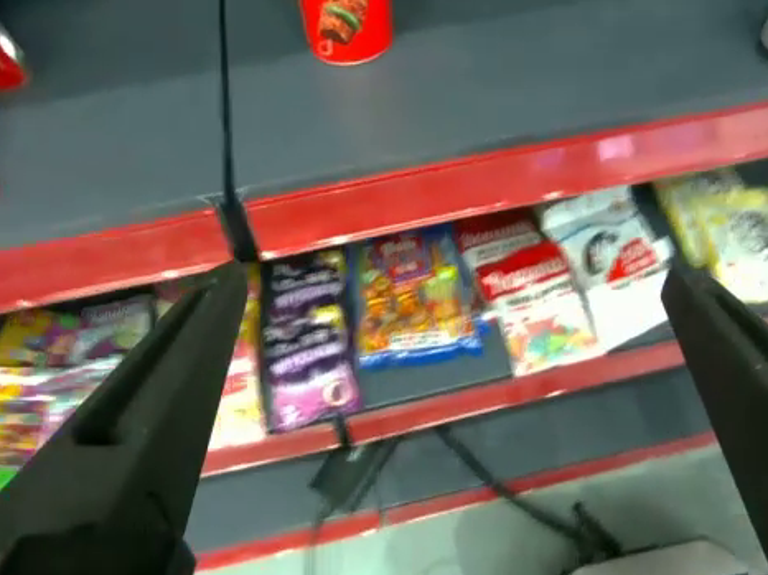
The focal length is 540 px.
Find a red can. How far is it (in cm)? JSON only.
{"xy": [350, 43], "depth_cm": 39.5}
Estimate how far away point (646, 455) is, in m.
1.09
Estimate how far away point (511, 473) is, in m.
1.06
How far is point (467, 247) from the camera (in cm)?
80.0
